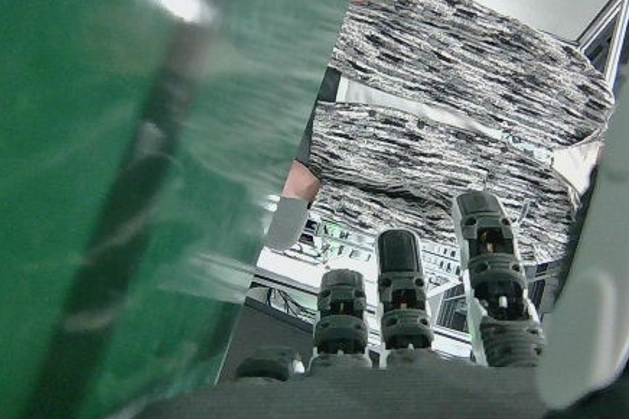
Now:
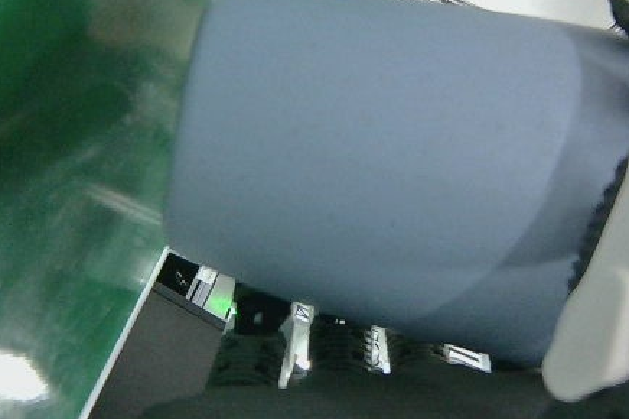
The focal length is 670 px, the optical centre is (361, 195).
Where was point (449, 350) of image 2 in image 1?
hidden
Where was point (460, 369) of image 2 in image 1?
on the gripper
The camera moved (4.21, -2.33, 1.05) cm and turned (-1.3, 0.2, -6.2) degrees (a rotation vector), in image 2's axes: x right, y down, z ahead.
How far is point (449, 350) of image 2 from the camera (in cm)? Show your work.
Same point in image 1: hidden, so can't triangulate
Depth by eye ≈ 15.0 cm
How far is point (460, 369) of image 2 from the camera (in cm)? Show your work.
Same point in image 1: it moves with the camera, so can't triangulate
Depth by eye ≈ 10.3 cm
